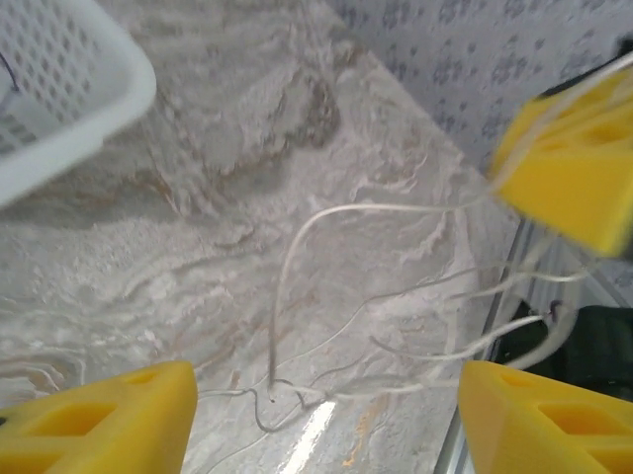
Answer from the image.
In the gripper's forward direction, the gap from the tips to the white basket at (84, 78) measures 20 cm.
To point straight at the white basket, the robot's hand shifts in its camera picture up.
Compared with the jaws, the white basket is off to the left.
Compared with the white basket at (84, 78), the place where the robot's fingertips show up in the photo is lower.
